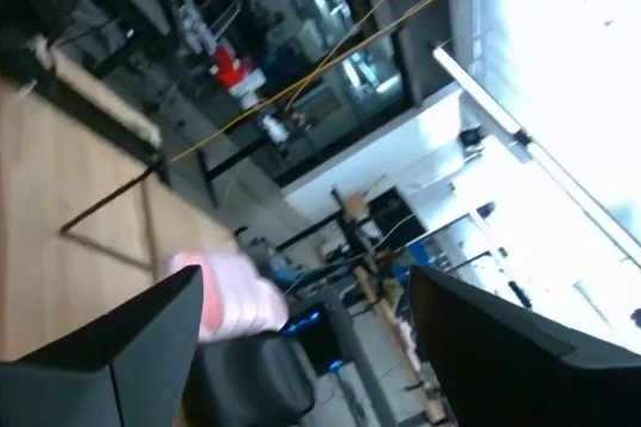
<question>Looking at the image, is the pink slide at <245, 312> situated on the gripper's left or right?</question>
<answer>left</answer>
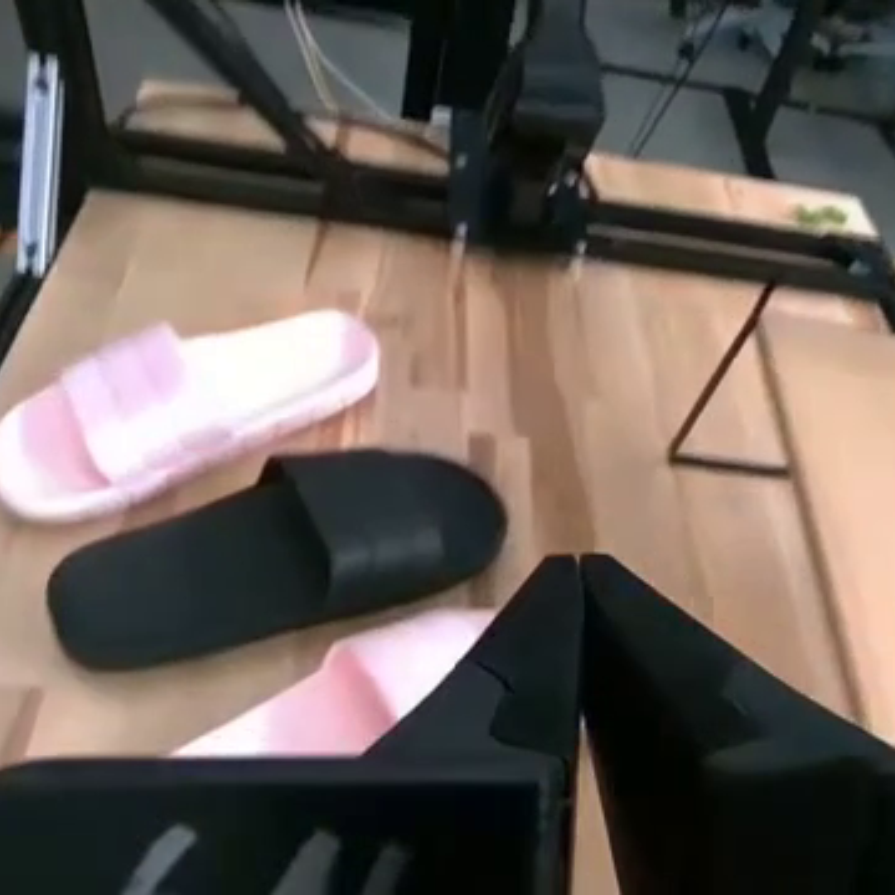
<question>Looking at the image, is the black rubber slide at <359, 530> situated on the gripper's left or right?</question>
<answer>left</answer>
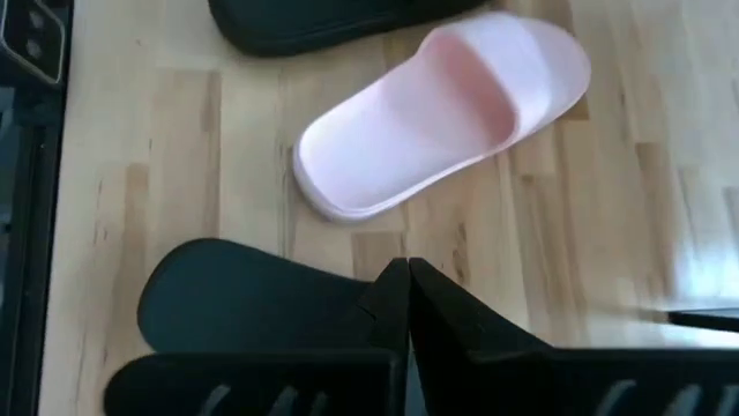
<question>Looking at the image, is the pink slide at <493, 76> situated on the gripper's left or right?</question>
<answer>right</answer>
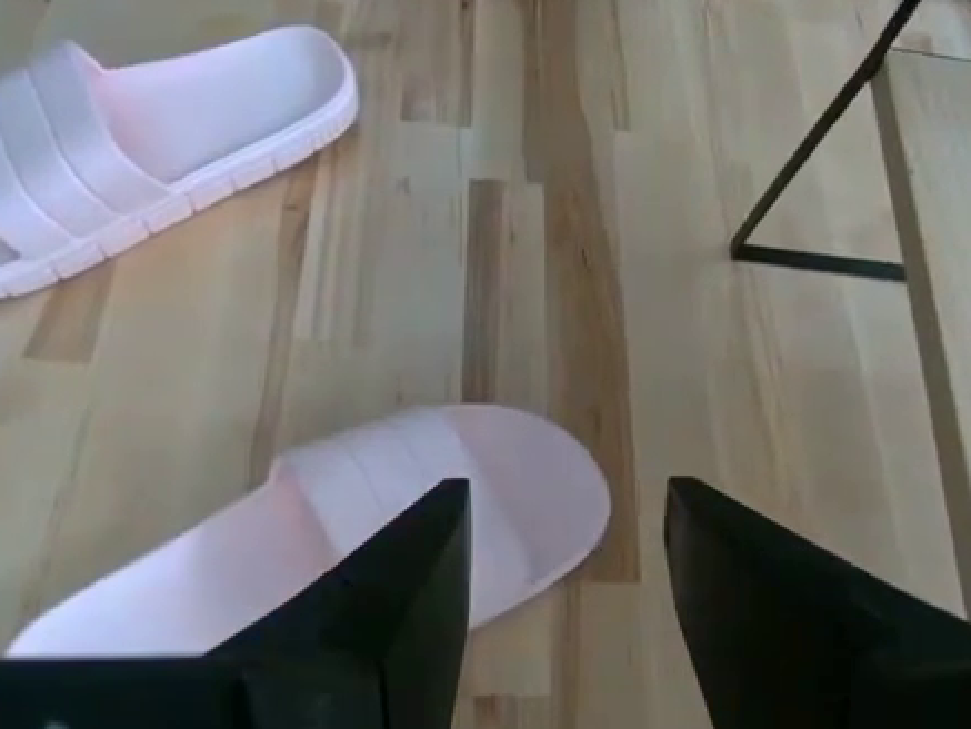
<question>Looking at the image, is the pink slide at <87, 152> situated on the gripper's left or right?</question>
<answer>left</answer>
